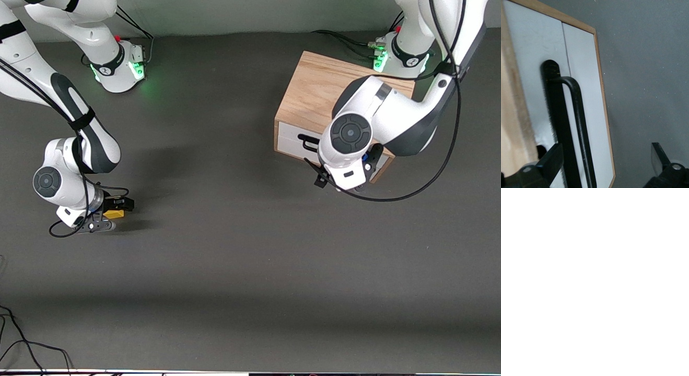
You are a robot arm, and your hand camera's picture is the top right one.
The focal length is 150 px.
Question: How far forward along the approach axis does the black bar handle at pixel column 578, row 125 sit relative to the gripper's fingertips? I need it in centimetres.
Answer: ~1.7cm

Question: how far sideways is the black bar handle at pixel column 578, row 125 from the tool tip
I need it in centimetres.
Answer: Left by 3.5cm

